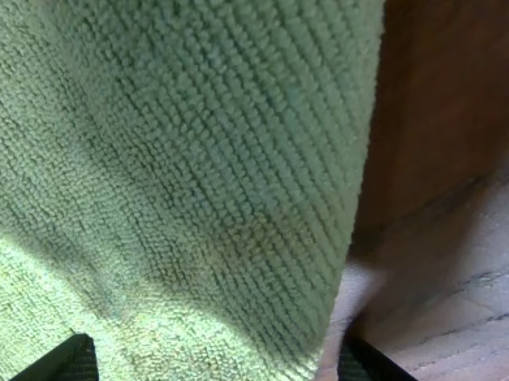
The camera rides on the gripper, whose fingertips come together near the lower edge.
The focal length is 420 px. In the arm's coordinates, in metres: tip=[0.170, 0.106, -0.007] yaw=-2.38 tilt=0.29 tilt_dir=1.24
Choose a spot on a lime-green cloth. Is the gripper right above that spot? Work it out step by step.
Lime-green cloth: at (87, 139)
Going straight down, the gripper lands at: (216, 365)
Offset right in the picture ≈ -0.026 m
Offset up in the picture ≈ 0.050 m
Picture right, in the arm's axes = (cos(yaw), sin(yaw)) = (cos(-2.38), sin(-2.38)) = (-0.724, -0.690)
Picture up, in the arm's axes = (-sin(yaw), cos(yaw)) = (0.690, -0.724)
Move = offset right * picture right + offset up * picture up = -0.026 * (-0.724, -0.690) + 0.050 * (0.690, -0.724) = (0.053, -0.018) m
Goal = tip + move = (0.170, 0.106) + (0.053, -0.018) = (0.223, 0.088) m
Length of the move = sqrt(0.053^2 + (-0.018)^2) = 0.056 m
Lined up (within 0.02 m)? 0.056 >= 0.02, so no
